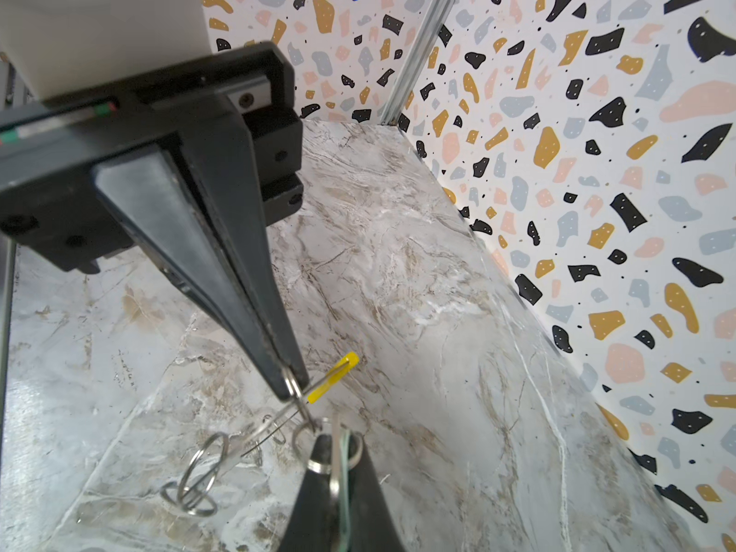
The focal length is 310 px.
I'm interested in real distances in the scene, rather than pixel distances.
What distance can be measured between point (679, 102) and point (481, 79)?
313mm

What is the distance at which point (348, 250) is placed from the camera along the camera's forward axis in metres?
0.503

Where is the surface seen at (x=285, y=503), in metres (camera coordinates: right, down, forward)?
(-0.080, 0.203, 0.291)

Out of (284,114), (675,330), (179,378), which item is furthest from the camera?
(675,330)

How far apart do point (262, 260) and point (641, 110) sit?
0.609 meters

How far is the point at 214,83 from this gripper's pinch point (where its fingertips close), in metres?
0.119

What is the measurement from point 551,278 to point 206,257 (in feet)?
2.117

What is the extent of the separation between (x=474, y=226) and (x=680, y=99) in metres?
0.338

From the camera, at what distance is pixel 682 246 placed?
18.47 inches

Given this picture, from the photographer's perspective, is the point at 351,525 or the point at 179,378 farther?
the point at 179,378

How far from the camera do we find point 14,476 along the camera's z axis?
220 mm

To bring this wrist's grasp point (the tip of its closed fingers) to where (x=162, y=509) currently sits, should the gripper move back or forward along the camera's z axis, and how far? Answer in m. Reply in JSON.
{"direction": "forward", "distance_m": 0.155}

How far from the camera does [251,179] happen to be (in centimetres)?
9.1

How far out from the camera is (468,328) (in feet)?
1.705

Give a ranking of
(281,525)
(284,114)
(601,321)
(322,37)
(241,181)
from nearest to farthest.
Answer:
1. (241,181)
2. (284,114)
3. (281,525)
4. (601,321)
5. (322,37)

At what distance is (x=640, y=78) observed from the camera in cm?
47.2

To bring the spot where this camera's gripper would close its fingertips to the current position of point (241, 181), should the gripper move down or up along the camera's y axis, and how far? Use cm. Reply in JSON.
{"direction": "up", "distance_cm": 7.6}

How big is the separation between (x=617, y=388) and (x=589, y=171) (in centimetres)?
33.7

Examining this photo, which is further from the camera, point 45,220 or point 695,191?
point 695,191

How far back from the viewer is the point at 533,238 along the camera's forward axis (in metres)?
0.619

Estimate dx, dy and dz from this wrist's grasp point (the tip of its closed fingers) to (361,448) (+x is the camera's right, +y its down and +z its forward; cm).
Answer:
(0.8, -0.4, -0.7)

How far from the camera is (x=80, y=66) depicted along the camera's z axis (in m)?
0.078

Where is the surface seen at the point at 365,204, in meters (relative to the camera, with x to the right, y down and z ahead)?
(-0.007, -0.128, 0.586)

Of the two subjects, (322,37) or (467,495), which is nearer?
(467,495)

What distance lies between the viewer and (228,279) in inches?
3.36

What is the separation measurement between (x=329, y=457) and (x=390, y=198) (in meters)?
0.581

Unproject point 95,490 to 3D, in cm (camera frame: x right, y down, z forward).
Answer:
(-22.6, 16.7, 23.7)
